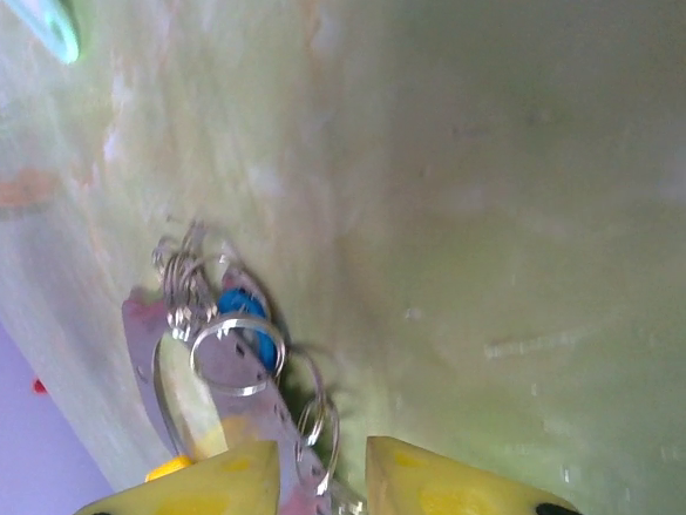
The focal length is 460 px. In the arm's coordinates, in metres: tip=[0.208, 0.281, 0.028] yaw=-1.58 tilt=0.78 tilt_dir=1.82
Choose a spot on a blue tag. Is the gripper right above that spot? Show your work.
Blue tag: at (246, 314)
Going straight down, the gripper lands at: (375, 410)
Offset right in the image ≈ -0.037 m
Offset up in the image ≈ 0.011 m
Image right, in the arm's axes = (cos(yaw), sin(yaw)) = (cos(-1.58), sin(-1.58)) = (-0.009, -1.000)
Image up, in the arm's axes = (-sin(yaw), cos(yaw)) = (1.000, -0.009)
Move = offset right × image right + offset up × image up = -0.037 × (-0.009, -1.000) + 0.011 × (1.000, -0.009) = (0.011, 0.037) m
Goal = tip + move = (0.208, 0.281) + (0.011, 0.037) = (0.219, 0.318) m
Distance to move = √(0.011² + 0.037²) = 0.039 m
Lined up (within 0.02 m)? 0.039 ≥ 0.02, so no
